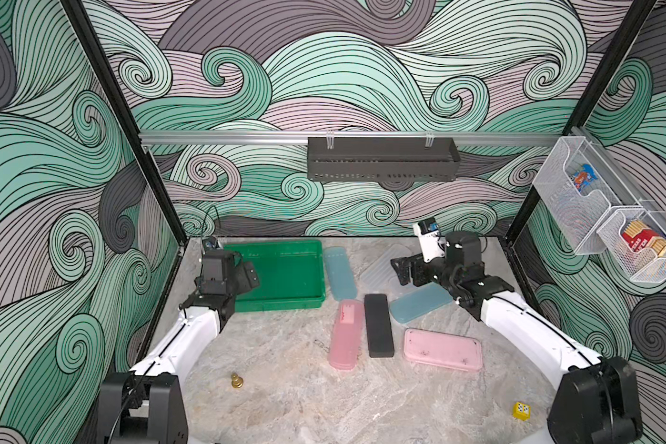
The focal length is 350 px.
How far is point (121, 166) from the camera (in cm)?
93.4
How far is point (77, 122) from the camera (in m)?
0.772
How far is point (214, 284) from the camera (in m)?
0.681
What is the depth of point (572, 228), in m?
0.833
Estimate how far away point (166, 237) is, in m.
1.185
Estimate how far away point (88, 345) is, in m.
0.798
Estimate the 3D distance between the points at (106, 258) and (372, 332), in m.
0.723
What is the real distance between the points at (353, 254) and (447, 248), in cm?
53.0
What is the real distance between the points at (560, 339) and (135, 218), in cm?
104.7
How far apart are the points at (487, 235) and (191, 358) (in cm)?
110.6
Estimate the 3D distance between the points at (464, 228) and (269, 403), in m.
0.891
